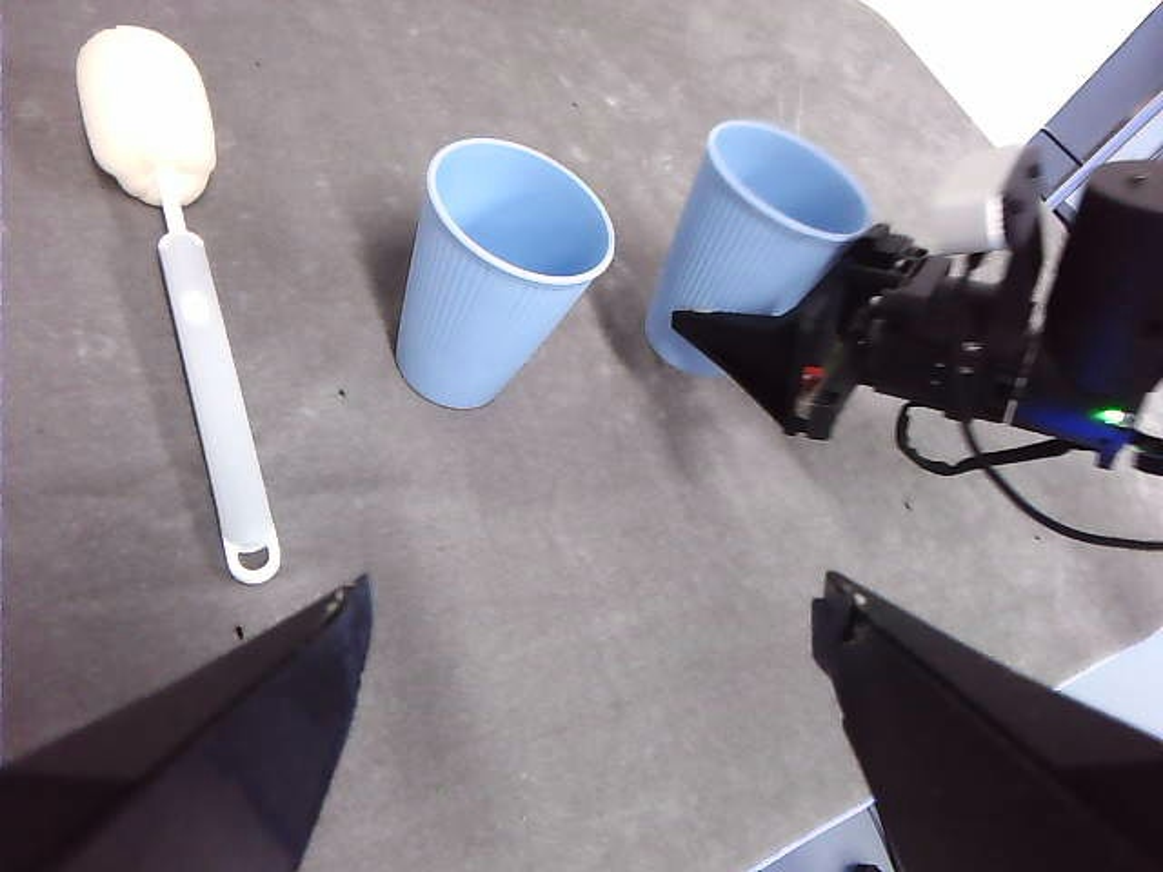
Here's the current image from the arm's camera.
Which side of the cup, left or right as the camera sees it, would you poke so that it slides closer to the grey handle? right
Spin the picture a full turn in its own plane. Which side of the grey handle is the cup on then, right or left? right
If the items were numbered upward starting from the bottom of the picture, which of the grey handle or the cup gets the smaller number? the grey handle
